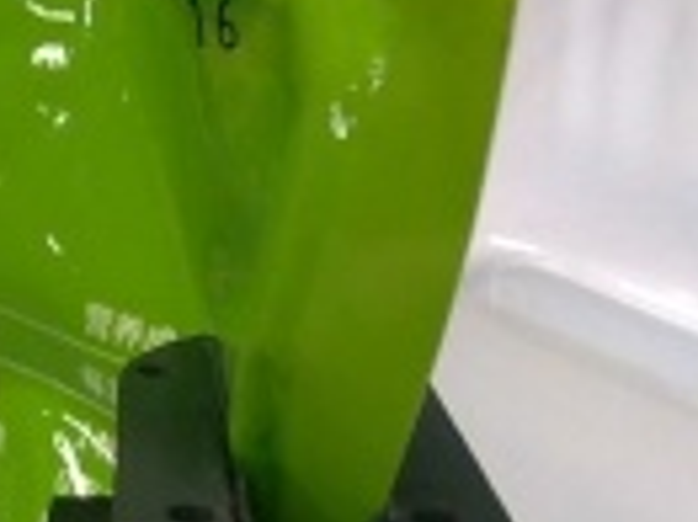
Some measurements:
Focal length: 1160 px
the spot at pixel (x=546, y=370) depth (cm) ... 26.0
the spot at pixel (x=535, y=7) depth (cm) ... 26.0
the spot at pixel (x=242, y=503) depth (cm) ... 8.2
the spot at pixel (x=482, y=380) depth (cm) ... 25.9
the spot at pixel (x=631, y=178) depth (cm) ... 26.3
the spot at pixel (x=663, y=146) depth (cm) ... 25.5
